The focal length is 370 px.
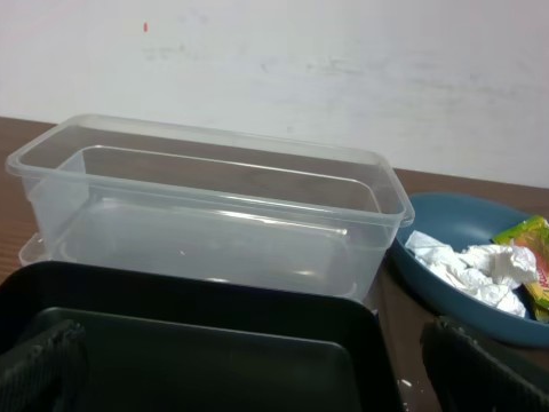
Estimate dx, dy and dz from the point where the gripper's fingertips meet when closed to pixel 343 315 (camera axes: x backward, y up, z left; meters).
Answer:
(-0.191, -0.049, -0.059)

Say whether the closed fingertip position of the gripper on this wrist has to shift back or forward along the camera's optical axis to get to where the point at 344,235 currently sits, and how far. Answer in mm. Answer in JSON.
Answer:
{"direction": "forward", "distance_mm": 196}

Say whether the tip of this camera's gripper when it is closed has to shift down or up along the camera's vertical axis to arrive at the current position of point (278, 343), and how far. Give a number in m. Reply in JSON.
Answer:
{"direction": "down", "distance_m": 0.074}

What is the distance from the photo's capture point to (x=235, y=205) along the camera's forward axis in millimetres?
276

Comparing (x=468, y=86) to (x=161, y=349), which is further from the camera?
(x=468, y=86)

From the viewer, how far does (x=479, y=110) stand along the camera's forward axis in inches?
23.19

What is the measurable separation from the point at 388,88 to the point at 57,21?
513 millimetres

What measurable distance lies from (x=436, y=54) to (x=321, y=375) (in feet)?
1.597

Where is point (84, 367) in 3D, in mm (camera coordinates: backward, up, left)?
(-92, -42, 49)

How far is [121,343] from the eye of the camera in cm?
26.8

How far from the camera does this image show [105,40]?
55.2 centimetres

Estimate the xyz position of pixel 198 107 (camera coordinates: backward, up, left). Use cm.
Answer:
(-60.0, 16.1, 12.5)

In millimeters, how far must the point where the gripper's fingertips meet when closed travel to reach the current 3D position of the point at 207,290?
190

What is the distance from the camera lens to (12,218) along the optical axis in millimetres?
379

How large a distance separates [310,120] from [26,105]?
1.582ft

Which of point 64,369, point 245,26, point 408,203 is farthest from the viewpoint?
point 245,26

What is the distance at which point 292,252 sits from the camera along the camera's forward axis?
0.305 m

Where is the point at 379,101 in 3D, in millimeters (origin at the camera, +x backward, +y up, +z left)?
(-587, 163, -162)

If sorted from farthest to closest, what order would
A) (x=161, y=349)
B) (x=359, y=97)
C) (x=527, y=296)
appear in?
(x=359, y=97) → (x=527, y=296) → (x=161, y=349)

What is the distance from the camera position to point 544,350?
32.8 cm

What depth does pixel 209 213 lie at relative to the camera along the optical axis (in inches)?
11.27

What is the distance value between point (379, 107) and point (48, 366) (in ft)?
1.932

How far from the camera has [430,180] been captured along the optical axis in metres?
0.612

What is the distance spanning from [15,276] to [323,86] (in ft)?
1.571

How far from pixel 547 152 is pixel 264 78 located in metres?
0.470

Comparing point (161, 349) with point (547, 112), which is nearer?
point (161, 349)

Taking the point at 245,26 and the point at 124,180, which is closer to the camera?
the point at 124,180
